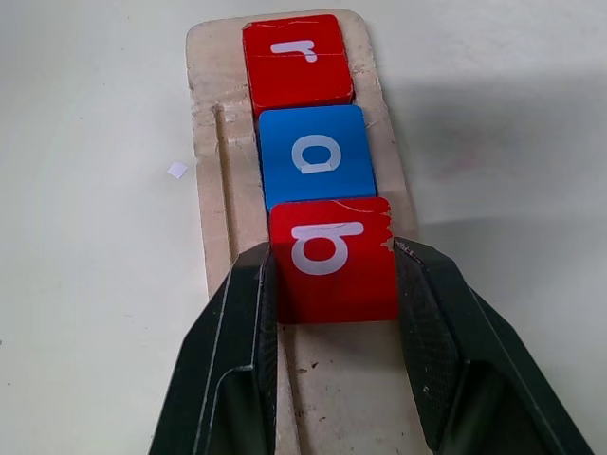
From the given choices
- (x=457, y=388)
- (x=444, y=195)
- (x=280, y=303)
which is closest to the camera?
(x=457, y=388)

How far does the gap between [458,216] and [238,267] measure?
7.7 cm

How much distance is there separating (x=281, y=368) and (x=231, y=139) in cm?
7.1

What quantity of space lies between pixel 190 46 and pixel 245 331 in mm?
107

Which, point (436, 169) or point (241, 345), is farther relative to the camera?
point (436, 169)

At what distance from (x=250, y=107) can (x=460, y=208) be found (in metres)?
0.08

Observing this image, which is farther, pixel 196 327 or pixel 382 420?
pixel 382 420

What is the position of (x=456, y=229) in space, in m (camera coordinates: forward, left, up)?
(0.119, -0.050, -0.001)

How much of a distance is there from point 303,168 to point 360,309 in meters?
0.04

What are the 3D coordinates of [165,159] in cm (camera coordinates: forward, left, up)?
(12.4, 4.4, 2.3)

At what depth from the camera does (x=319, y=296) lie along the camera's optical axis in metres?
0.09

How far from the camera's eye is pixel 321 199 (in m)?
0.11

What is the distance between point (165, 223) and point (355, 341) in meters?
0.07

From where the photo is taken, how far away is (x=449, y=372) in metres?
0.06

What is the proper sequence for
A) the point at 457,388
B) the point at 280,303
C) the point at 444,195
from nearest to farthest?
the point at 457,388
the point at 280,303
the point at 444,195

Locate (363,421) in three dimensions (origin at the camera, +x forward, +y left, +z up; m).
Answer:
(0.096, -0.017, -0.050)

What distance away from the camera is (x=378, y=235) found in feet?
0.32

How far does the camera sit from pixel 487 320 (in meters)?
0.07

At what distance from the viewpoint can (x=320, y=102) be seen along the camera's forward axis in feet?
0.38

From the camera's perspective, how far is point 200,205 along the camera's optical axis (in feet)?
0.38

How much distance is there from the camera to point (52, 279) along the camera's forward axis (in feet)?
0.38

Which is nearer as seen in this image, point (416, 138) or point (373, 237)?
point (373, 237)

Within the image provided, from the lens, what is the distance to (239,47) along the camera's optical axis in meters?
0.13
